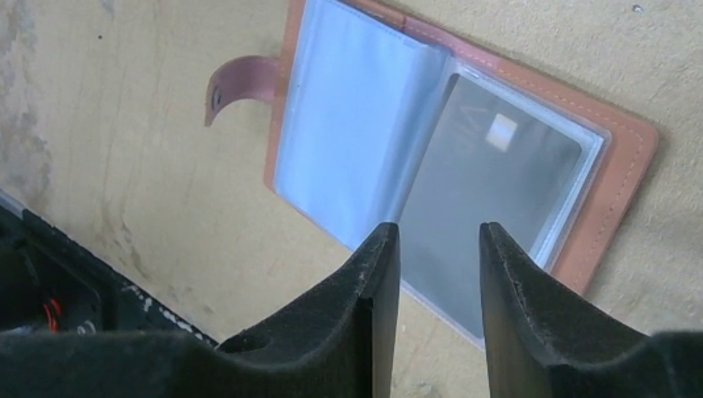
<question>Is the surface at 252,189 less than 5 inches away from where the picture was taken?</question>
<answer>No.</answer>
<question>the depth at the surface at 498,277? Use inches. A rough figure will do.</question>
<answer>4 inches.</answer>
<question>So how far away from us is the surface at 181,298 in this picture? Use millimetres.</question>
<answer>373 millimetres.</answer>
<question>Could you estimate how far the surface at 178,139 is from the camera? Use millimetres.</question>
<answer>334 millimetres.</answer>
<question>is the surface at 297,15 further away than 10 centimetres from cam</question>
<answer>Yes.</answer>
